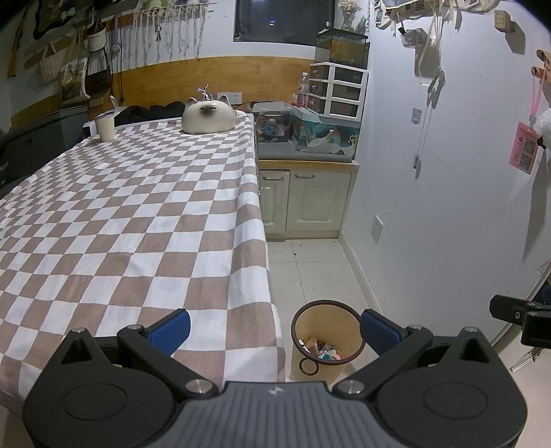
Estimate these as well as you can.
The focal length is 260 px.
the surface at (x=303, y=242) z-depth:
1.58 meters
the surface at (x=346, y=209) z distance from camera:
1.49 meters
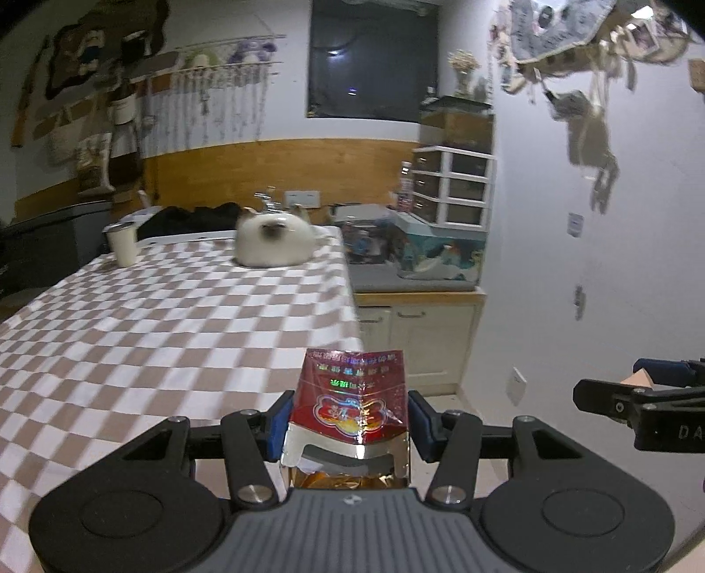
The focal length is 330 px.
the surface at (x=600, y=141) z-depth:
0.50 meters
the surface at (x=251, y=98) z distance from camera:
1.31 meters
